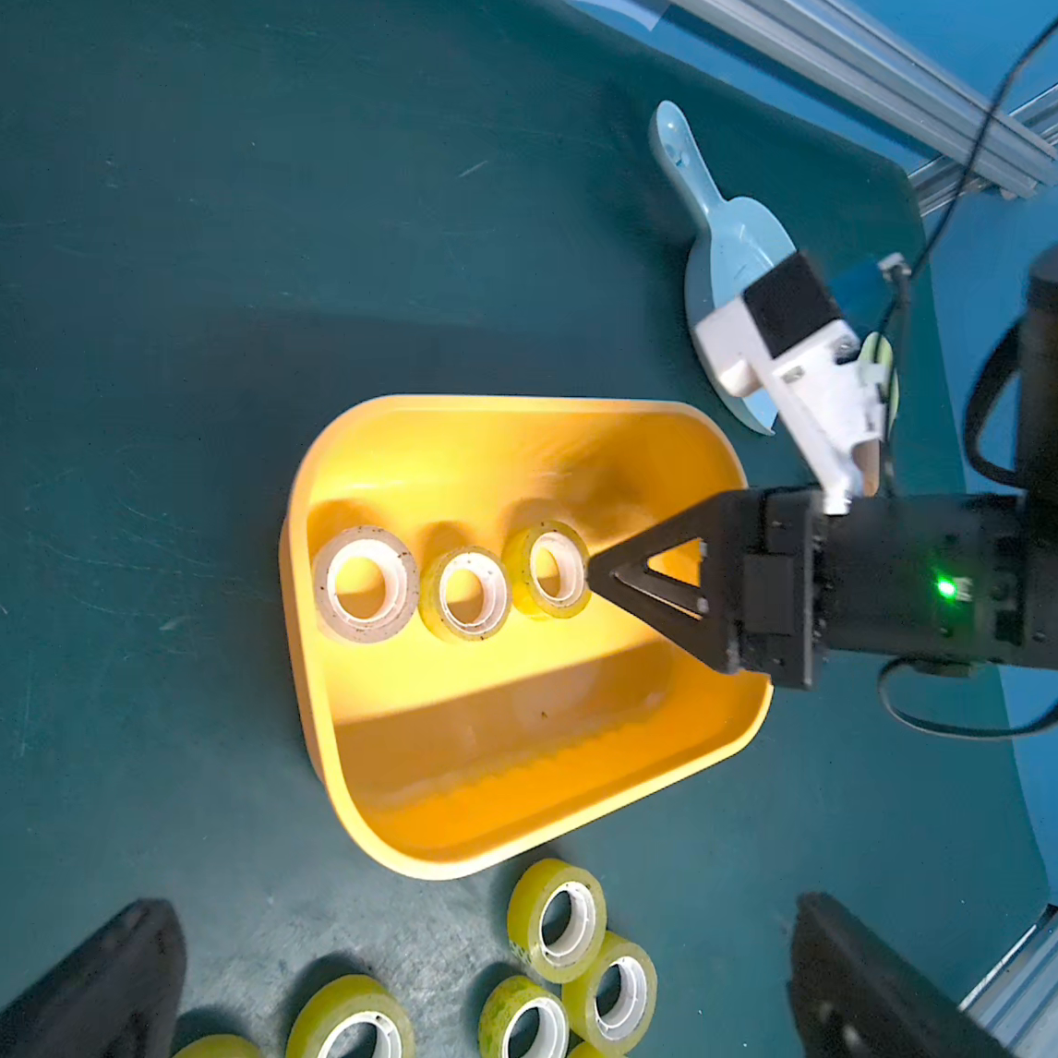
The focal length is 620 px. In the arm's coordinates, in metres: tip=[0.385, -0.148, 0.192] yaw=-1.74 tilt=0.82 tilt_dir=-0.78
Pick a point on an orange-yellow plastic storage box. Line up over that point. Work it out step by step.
Orange-yellow plastic storage box: pixel (475, 748)
Where the gripper would land: (250, 748)
Error right in the picture ≈ 0.102 m
Error up in the picture ≈ -0.008 m
Picture right, in the arm's axes = (cos(yaw), sin(yaw)) = (cos(-1.74), sin(-1.74)) = (-0.168, -0.986)
Picture up, in the arm's axes = (-sin(yaw), cos(yaw)) = (0.986, -0.168)
Move = error right × picture right + error up × picture up = 0.102 × (-0.168, -0.986) + (-0.008) × (0.986, -0.168) = (-0.025, -0.099) m
Target = tip + move = (0.385, -0.148) + (-0.025, -0.099) = (0.360, -0.247) m
Length of the move = √((-0.025)² + (-0.099)²) = 0.102 m
Already lined up (within 0.02 m)? 0.102 ≥ 0.02, so no
